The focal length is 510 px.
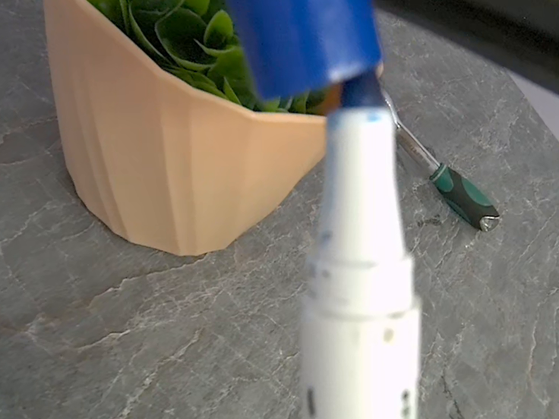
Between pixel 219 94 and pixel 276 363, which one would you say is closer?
pixel 219 94

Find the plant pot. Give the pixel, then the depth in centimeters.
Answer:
[160,167], 21.3 centimeters

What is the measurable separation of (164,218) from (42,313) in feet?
0.220

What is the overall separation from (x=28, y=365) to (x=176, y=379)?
2.44 inches

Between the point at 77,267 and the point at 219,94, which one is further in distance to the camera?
the point at 77,267

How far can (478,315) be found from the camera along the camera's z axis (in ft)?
1.160

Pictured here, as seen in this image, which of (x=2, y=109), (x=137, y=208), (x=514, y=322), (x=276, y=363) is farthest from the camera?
(x=514, y=322)

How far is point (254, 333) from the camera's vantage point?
27.7cm

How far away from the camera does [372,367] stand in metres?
0.049

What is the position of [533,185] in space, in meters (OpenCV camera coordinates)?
(0.248, -0.021, 0.479)

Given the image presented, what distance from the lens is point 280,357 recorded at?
0.275 metres

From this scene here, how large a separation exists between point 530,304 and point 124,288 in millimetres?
304

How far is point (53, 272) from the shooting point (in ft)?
0.838

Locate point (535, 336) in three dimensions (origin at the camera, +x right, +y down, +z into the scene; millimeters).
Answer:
(199, 92, 367)

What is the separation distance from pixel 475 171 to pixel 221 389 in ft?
1.007

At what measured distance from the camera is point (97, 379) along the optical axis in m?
0.235

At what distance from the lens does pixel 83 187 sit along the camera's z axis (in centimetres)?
26.3

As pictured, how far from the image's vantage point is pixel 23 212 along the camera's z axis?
0.266 metres
